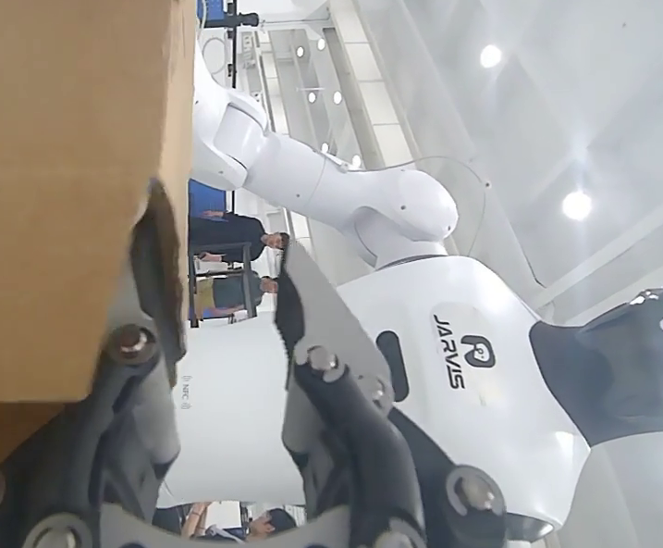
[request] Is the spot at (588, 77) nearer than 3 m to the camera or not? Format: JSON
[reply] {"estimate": false}
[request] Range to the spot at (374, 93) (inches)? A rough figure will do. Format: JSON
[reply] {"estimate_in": 241}
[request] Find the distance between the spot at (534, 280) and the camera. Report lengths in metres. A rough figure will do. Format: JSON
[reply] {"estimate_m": 5.02}
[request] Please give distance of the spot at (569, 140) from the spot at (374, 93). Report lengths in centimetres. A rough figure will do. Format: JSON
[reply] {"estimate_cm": 255}
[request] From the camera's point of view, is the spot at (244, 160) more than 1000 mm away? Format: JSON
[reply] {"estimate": false}
